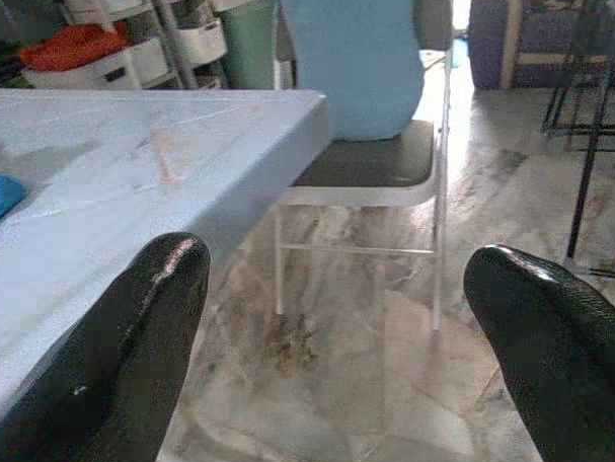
Looking through the camera, the surface at (251, 414) is about 0.93 m away.
The marble floor located at (392, 375) appears at a camera distance of 0.94 m.
Measured point to point, the marble floor located at (392, 375) and the surface at (218, 364) are 0.43 m apart.
From where the picture was taken, the surface at (167, 188) is about 0.26 m away.
The surface at (515, 397) lies at roughly 0.08 m from the camera.
